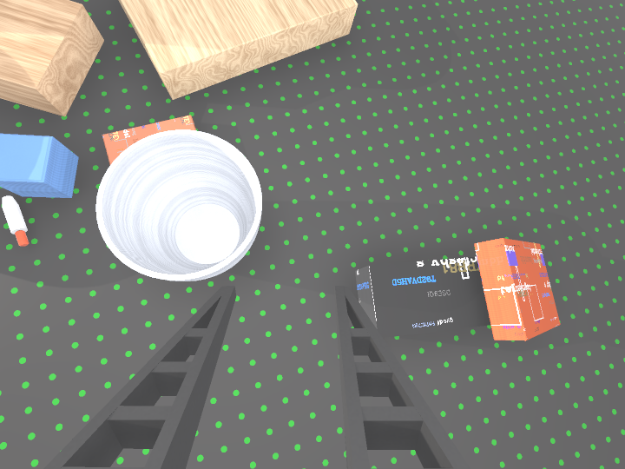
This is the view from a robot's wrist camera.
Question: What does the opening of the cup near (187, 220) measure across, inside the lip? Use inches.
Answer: 3.1 inches

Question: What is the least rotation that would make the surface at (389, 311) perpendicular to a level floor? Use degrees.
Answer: 90 deg

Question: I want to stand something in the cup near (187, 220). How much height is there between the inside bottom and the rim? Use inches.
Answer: 3.0 inches

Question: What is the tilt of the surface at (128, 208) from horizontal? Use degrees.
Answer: 82 deg

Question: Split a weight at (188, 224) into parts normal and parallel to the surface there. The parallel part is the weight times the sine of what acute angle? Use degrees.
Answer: 0 deg

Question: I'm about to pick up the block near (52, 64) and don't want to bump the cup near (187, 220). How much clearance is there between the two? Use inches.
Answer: 4.3 inches

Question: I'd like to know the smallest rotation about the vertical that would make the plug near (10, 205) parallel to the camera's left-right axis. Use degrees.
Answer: 63 deg

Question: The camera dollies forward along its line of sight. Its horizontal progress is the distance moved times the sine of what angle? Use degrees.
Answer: 15 deg

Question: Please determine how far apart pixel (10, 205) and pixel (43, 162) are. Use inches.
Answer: 1.9 inches

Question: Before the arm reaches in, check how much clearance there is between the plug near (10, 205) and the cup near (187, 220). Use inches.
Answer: 3.5 inches

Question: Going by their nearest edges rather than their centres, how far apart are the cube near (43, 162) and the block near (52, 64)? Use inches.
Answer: 1.4 inches

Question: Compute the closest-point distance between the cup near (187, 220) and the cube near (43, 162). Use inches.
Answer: 2.6 inches

